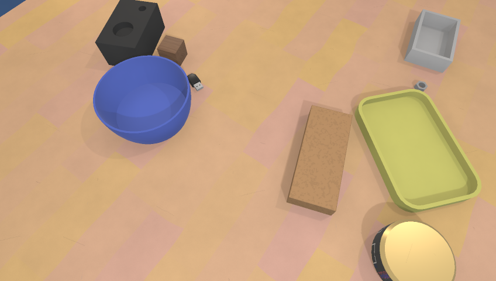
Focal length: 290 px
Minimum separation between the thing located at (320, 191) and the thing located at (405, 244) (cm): 5.8 centimetres
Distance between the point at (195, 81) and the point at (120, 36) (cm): 13.6 centimetres
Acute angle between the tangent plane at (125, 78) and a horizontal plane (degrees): 79°
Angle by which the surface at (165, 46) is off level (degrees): 0°
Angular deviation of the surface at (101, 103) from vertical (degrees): 6°
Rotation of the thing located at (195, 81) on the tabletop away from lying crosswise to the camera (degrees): 55°
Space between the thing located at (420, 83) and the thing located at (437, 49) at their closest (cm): 4.1 centimetres
